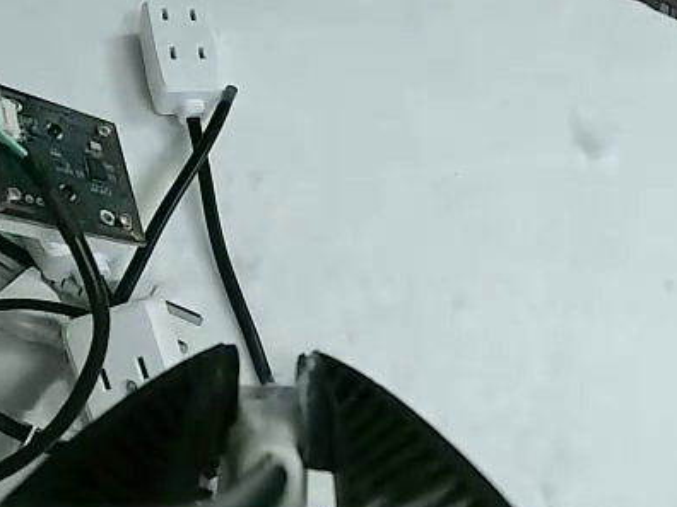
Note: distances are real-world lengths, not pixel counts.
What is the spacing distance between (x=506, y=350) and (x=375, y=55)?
15.9cm

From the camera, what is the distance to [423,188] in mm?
346

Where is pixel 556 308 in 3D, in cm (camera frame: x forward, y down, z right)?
(33.4, 2.3, 9.3)

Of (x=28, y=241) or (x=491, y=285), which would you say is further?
(x=491, y=285)

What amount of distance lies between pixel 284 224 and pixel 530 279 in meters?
0.110

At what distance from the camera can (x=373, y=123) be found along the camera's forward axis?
357 mm

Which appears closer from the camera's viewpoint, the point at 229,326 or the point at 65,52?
the point at 229,326

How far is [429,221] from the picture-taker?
338mm

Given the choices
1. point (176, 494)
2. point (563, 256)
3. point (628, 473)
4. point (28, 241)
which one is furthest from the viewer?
point (563, 256)

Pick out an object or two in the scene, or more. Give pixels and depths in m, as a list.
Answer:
- small white plug [265, 436]: 0.125 m

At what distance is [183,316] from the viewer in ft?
0.916

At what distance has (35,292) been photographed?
0.258 m

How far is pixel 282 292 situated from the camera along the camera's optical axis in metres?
0.299

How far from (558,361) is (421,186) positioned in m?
0.095

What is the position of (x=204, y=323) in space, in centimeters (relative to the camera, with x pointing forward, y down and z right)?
(28.3, 2.6, -5.0)

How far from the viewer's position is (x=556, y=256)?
348mm

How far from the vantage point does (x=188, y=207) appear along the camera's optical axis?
0.306m

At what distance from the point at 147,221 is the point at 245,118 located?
0.228 ft
